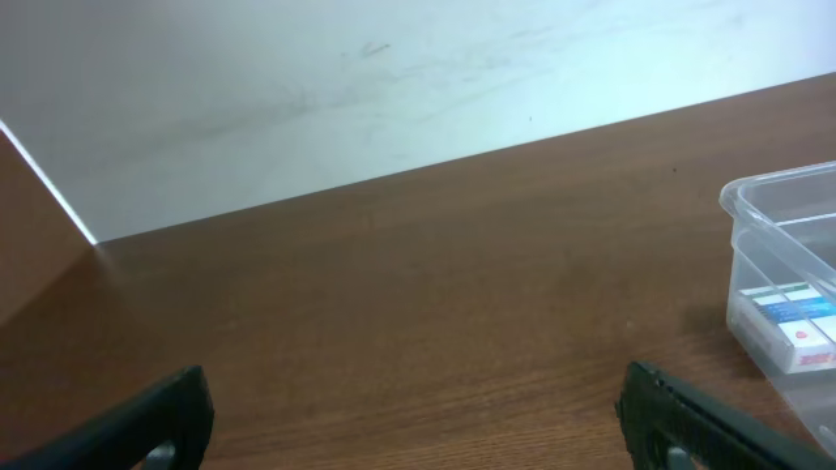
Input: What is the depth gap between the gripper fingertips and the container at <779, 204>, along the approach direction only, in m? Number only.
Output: 0.152
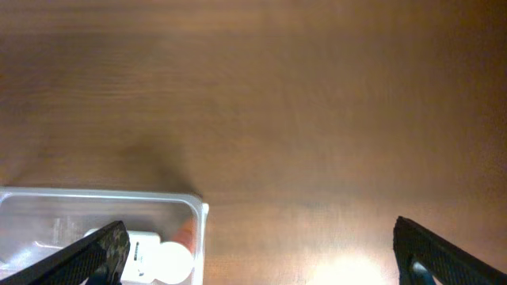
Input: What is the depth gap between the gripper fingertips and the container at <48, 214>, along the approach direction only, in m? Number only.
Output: 0.209
